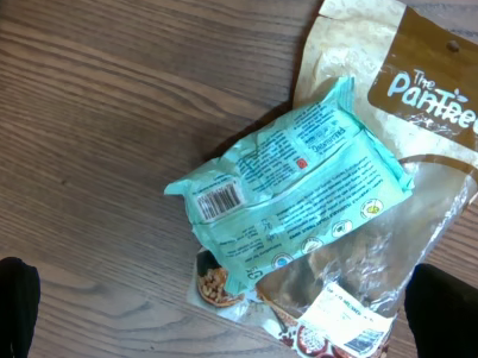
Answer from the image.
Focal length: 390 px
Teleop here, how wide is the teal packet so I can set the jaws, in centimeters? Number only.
7.3
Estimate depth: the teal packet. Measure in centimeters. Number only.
21.5
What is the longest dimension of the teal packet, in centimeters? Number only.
11.3
